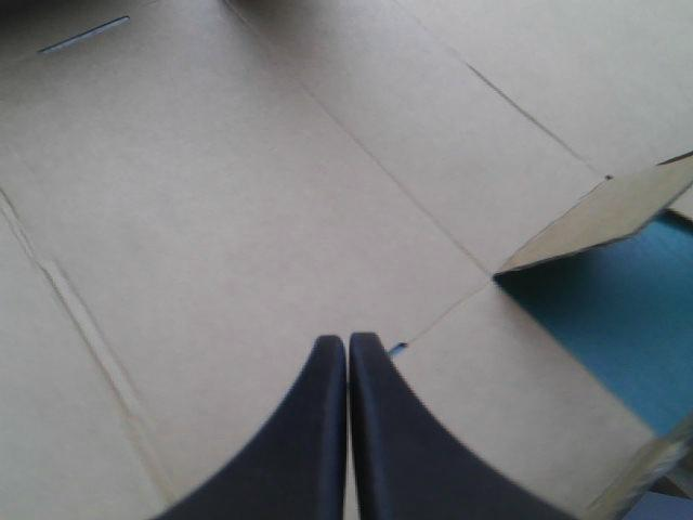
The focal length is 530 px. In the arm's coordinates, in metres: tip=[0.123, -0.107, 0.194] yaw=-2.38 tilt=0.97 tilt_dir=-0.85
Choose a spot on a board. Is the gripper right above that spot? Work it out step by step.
Board: pixel (271, 195)
Going straight down, the gripper lands at: (335, 477)
Offset right in the image ≈ -0.032 m
Offset up in the image ≈ 0.139 m
Image right, in the arm's axes = (cos(yaw), sin(yaw)) = (cos(-2.38), sin(-2.38)) = (-0.724, -0.690)
Image up, in the arm's axes = (-sin(yaw), cos(yaw)) = (0.690, -0.724)
Move = offset right × image right + offset up × image up = -0.032 × (-0.724, -0.690) + 0.139 × (0.690, -0.724) = (0.119, -0.079) m
Target = tip + move = (0.123, -0.107) + (0.119, -0.079) = (0.242, -0.186) m
Distance to move = √(0.119² + (-0.079)²) = 0.143 m
Lined up (within 0.02 m)? 0.143 ≥ 0.02, so no
